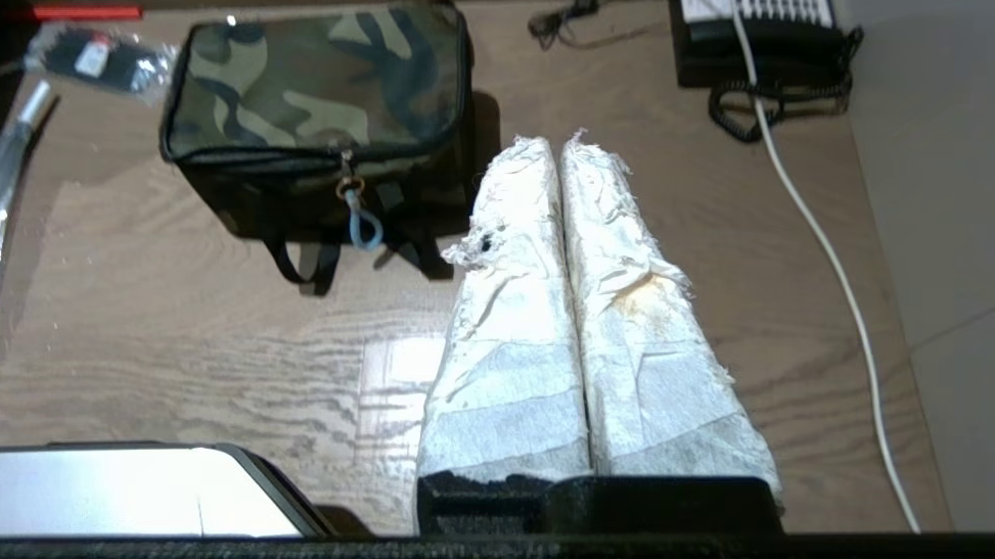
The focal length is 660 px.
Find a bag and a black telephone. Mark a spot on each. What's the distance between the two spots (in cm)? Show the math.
Bag: at (316, 129), depth ≈ 66.5 cm
Black telephone: at (803, 49), depth ≈ 81.6 cm
Gap across the image ≈ 57.3 cm
Depth gap = 81.6 − 66.5 = 15.1 cm
Straight-line distance = √(gap across the image² + depth gap²) = √(57.3² + 15.1²) = 59.3 cm
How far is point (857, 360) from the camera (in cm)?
71.0
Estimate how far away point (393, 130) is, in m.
0.662
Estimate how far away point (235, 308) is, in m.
0.779
